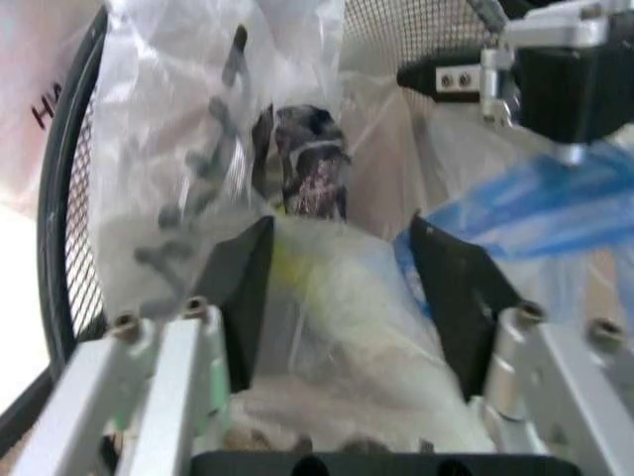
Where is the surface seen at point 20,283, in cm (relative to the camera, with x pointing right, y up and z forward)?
(-32.3, -3.7, 34.5)

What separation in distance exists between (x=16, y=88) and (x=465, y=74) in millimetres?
299

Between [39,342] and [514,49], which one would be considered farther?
[39,342]

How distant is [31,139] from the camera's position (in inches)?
9.47

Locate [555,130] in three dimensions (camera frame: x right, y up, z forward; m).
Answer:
(0.092, 0.031, 0.124)

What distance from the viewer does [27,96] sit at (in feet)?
0.761

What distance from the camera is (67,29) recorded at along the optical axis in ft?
0.782

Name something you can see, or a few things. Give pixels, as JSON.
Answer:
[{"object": "mesh", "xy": [80, 199]}]

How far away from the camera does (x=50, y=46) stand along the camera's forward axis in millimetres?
234

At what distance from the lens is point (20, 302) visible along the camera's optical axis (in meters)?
0.356

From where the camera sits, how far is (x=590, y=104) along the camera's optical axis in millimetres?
112

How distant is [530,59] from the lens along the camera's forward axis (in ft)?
0.422

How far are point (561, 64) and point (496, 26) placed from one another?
58mm

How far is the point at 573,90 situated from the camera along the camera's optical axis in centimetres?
11.4
